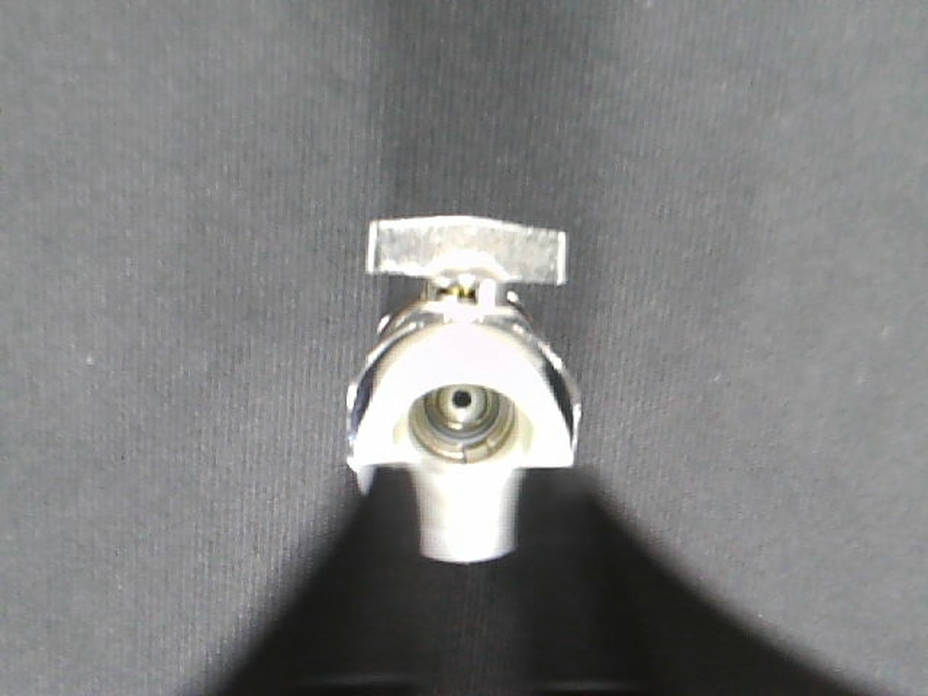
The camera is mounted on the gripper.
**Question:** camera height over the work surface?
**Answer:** Approx. 225 millimeters.

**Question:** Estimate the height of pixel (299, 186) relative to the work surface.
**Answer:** Approx. 0 millimeters.

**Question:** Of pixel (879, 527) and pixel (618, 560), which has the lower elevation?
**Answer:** Pixel (879, 527).

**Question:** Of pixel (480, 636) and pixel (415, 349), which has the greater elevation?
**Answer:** Pixel (415, 349).

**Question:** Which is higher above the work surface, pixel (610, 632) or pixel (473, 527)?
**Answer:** Pixel (610, 632).

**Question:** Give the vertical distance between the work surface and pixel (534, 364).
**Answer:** Approx. 109 millimeters.

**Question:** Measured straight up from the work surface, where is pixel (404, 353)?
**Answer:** Approx. 109 millimeters.

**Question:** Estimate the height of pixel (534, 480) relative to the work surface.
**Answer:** Approx. 116 millimeters.

